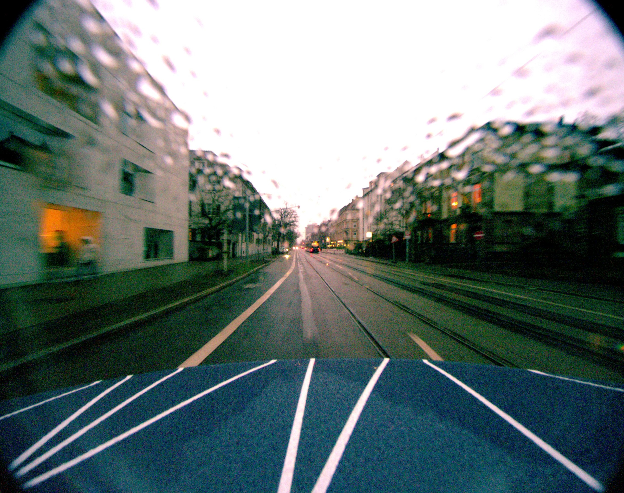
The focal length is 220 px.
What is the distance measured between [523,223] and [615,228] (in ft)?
27.6

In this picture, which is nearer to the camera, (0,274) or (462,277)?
(0,274)

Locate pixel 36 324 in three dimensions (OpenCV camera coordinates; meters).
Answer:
(-5.92, 1.61, 4.69)

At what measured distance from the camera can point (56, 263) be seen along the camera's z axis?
10.4 m

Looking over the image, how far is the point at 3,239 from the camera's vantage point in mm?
7156

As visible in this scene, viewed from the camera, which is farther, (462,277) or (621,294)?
(462,277)

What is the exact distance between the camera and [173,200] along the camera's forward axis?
16.7 meters

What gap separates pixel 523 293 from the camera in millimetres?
8582

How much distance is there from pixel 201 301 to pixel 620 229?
2270 centimetres

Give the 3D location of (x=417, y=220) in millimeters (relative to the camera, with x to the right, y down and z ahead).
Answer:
(14179, -3886, 29806)

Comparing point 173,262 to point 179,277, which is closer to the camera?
point 179,277

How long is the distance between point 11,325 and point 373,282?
10.8 meters

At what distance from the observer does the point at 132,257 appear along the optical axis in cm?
1272

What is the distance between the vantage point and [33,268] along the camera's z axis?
7957 millimetres

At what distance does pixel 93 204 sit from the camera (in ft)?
33.6

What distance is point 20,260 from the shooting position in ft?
24.9

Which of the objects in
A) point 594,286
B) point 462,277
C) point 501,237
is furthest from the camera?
point 501,237

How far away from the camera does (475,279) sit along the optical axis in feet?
39.7

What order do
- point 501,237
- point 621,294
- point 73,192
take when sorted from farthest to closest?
1. point 501,237
2. point 621,294
3. point 73,192

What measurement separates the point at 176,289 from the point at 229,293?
2073 mm

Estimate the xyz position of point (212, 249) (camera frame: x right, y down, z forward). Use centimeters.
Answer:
(-974, 3, 2119)

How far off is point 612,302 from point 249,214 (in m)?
19.4

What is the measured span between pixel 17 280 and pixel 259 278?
8.47 metres
